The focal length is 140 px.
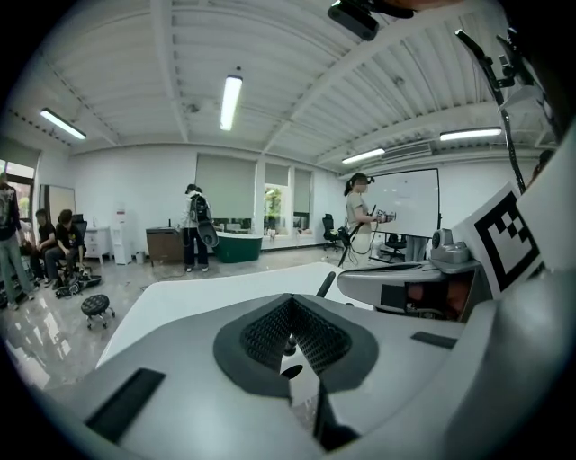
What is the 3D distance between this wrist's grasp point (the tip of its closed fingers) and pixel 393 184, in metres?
2.215

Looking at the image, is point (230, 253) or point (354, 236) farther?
point (230, 253)

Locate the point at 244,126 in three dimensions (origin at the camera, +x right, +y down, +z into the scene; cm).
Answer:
(-95.0, -212.4, 234.9)

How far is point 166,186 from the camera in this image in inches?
95.45

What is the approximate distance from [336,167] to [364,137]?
188.7cm

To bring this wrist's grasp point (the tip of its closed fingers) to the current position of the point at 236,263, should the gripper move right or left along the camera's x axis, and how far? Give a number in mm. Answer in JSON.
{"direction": "left", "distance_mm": 1146}

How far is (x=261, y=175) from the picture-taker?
11.614 ft

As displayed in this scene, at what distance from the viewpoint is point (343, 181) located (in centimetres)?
491.0

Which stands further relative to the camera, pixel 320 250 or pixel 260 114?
pixel 320 250

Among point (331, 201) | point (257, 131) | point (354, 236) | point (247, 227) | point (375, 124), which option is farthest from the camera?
point (331, 201)

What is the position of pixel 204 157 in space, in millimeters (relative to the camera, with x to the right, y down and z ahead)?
(-2113, -1759, 2822)

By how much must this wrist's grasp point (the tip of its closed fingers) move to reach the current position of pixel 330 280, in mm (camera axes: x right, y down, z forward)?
(108, 97, 259)

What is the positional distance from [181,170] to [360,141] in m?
4.195

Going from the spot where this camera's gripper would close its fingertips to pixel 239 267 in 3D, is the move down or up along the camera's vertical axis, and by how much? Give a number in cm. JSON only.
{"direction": "down", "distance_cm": 71.8}

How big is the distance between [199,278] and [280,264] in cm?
157.4

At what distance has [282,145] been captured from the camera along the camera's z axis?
327.6cm

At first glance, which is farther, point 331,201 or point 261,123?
point 331,201

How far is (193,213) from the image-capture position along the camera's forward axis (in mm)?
2011

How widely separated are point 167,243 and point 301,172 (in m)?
3.999

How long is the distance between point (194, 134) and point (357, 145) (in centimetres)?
372.3

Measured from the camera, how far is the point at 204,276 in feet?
6.595

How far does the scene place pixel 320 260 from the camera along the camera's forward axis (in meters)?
3.186

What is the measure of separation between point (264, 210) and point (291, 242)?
48.72 inches

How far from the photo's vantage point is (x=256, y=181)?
3.504 m

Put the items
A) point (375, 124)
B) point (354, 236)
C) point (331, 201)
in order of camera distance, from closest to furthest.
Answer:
point (354, 236) < point (375, 124) < point (331, 201)

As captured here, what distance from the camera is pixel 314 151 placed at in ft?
11.571

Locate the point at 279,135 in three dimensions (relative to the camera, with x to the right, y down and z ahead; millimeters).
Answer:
(-226, -1946, 2502)
